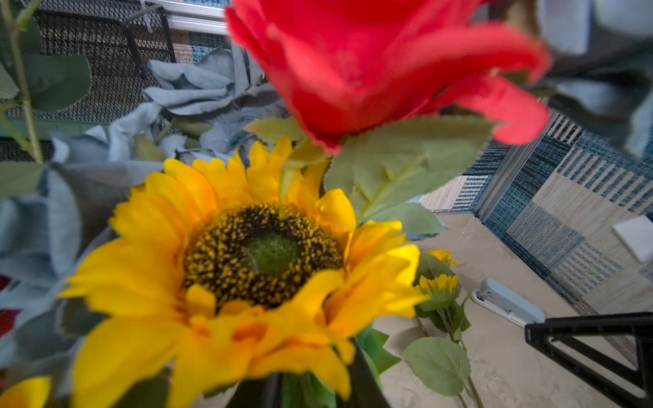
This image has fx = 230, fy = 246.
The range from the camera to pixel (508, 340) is 40 cm.
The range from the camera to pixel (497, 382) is 35 cm.
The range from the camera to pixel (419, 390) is 33 cm.
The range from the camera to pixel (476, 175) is 65 cm.
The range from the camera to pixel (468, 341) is 39 cm.
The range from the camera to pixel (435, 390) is 33 cm.
